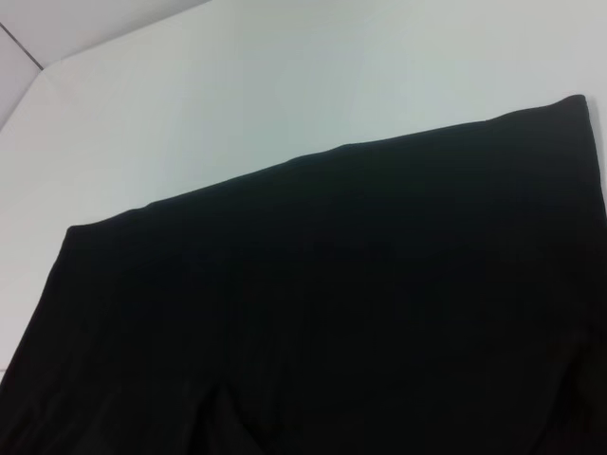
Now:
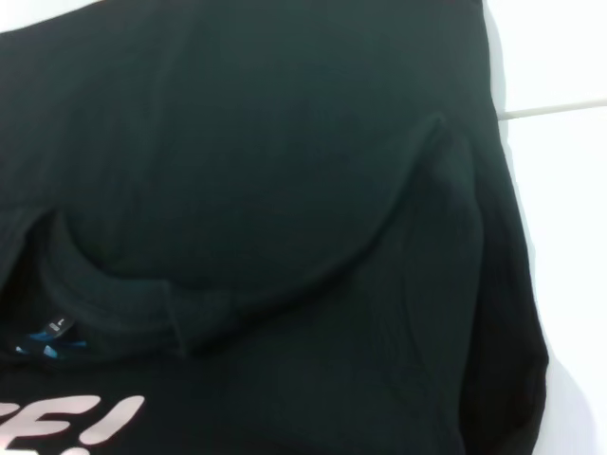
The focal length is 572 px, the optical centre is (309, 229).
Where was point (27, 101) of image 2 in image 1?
[183, 271]
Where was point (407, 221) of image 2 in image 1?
[564, 429]
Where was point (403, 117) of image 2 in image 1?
[545, 313]
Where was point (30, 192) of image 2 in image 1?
[195, 364]
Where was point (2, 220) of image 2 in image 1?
[171, 391]
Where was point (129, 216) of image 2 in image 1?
[287, 397]
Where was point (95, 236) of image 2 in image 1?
[258, 416]
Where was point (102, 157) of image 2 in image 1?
[257, 333]
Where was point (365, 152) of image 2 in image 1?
[511, 348]
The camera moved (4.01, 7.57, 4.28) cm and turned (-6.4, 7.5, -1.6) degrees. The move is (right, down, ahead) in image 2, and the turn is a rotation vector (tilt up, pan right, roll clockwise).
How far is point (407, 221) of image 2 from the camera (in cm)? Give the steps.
Match in image 1: (564, 429)
Lens distortion: small
Without the rotation = (564, 429) rotated by (6.4, -7.5, 1.6) degrees = (468, 358)
Parallax in y = 358 - 221 = 137 px
Pixels from centre = 358 - 229 = 129 px
Depth = (focal length · move down - pixels from centre · move ahead) / parallax = (572 · 7.57 - 129 · 4.28) / 137 = (4330.04 - 552.12) / 137 = 3777.92 / 137 = 27.6 cm
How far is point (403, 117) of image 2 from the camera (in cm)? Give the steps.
Match in image 1: (545, 313)
Lens distortion: small
Without the rotation = (545, 313) rotated by (6.4, -7.5, 1.6) degrees = (458, 251)
Parallax in y = 251 - 117 = 134 px
Pixels from centre = 251 - 229 = 22 px
Depth = (focal length · move down - pixels from centre · move ahead) / parallax = (572 · 7.57 - 22 · 4.28) / 134 = (4330.04 - 94.16) / 134 = 4235.88 / 134 = 31.6 cm
